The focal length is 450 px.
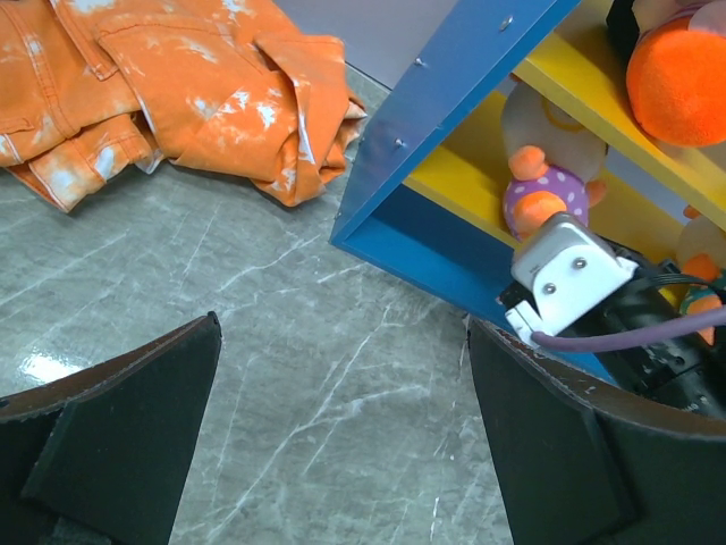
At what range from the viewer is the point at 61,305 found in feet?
1.130

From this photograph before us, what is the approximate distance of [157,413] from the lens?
10.5cm

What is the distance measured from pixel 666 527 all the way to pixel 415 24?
626mm

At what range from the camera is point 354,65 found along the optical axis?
633 mm

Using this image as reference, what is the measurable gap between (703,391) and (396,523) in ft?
0.919

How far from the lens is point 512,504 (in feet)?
0.349

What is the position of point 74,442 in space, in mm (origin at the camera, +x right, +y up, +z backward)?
(-49, -29, -75)

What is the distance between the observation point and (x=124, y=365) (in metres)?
0.099

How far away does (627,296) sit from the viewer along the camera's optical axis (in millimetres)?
267

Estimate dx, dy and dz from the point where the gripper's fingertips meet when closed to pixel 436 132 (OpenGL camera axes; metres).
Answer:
(0.063, 0.127, -0.189)

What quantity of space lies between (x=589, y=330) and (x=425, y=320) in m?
0.246

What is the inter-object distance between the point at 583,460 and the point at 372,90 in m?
0.630

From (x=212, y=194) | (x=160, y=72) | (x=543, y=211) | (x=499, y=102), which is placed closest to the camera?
(x=543, y=211)

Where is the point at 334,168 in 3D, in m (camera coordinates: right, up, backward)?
(-0.029, 0.111, -0.464)

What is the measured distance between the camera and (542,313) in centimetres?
23.8

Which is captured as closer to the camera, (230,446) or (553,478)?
(553,478)

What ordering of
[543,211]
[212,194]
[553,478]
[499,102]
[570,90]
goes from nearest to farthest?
[553,478], [570,90], [543,211], [212,194], [499,102]

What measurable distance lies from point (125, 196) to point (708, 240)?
61.3cm

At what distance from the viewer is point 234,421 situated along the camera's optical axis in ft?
1.222

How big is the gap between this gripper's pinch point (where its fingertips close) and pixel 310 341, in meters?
0.293

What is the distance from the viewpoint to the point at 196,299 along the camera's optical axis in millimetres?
397

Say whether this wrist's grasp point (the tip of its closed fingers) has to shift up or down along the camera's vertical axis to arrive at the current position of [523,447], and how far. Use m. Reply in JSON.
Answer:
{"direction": "down", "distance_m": 0.021}

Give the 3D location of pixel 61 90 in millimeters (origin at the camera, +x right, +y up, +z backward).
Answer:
(-245, 151, -359)

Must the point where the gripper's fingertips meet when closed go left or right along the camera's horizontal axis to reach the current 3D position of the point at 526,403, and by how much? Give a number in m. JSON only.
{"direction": "right", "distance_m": 0.042}

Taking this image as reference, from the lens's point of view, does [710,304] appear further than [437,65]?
Yes

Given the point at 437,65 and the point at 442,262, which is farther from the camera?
the point at 442,262

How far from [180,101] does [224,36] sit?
0.112 m
